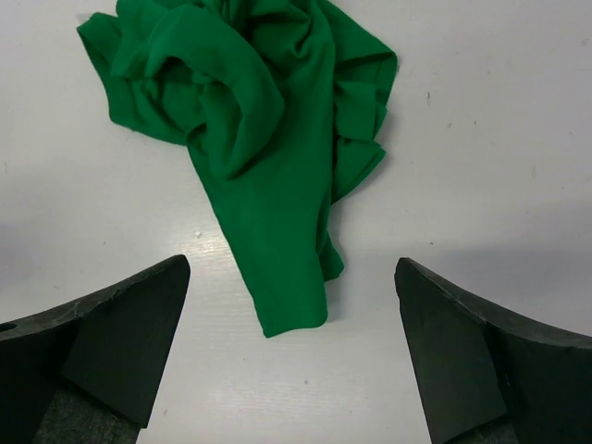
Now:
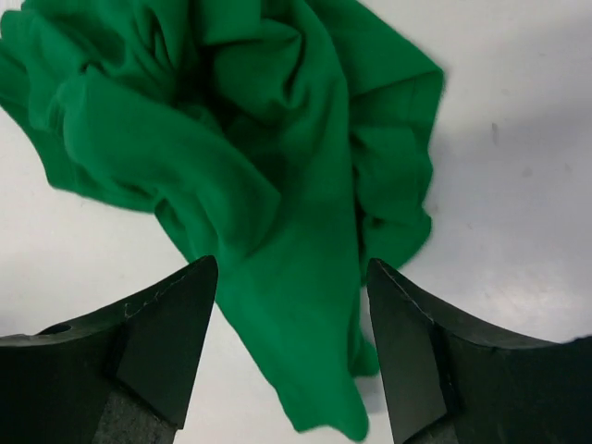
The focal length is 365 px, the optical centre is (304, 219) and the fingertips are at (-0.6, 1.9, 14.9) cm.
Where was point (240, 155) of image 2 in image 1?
[264, 67]
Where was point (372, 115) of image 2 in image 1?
[349, 76]
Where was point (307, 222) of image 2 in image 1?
[299, 137]
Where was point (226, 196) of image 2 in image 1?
[251, 90]
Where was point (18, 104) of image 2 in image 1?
[106, 59]
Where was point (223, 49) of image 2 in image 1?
[261, 24]
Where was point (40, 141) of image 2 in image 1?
[111, 88]
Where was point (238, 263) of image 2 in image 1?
[241, 174]
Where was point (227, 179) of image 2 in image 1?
[254, 79]
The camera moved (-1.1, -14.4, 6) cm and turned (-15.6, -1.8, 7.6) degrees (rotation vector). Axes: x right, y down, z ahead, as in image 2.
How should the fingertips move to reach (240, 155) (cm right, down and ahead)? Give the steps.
Same point in image 1: (264, 67)
Lens distortion: small
With the camera's turn undone = (264, 67) rotated by (15.6, 1.8, -7.6) degrees = (239, -59)
Shift in y = -59 - 155 = -214 px
Pixels from centre = -59 - 219 = -278 px
Depth = (focal length * move down - pixels from centre * move ahead) / shift = (365 * (-14.4) - (-278) * 6) / (-214) = (-5256 - (-1668)) / (-214) = -3588 / (-214) = 16.8 cm
Right of the camera = (x - centre x) * depth / focal length = (240 - 304) * 16.8 / 365 = -2.9 cm
Down from the camera = (y - centre y) * depth / focal length = (155 - 219) * 16.8 / 365 = -2.9 cm
Offset = (right, down, depth) - fingertips = (-2.9, -2.9, 16.8) - (-0.6, 1.9, 14.9) = (-2.3, -4.8, 1.9) cm
Between the fingers? no
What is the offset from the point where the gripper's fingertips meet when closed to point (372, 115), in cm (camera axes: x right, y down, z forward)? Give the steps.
Same point in image 1: (349, 76)
Lens distortion: small
With the camera's turn undone = (349, 76) rotated by (15.6, 1.8, -7.6) degrees = (339, -63)
Shift in y = -63 - 115 = -178 px
Pixels from centre = -63 - 219 = -282 px
Depth = (focal length * move down - pixels from centre * move ahead) / shift = (365 * (-14.4) - (-282) * 6) / (-178) = (-5256 - (-1692)) / (-178) = -3564 / (-178) = 20.0 cm
Right of the camera = (x - centre x) * depth / focal length = (372 - 304) * 20.0 / 365 = 3.7 cm
Down from the camera = (y - centre y) * depth / focal length = (115 - 219) * 20.0 / 365 = -5.7 cm
Offset = (right, down, depth) - fingertips = (3.7, -5.7, 20.0) - (-0.6, 1.9, 14.9) = (4.3, -7.6, 5.1) cm
Between the fingers? no
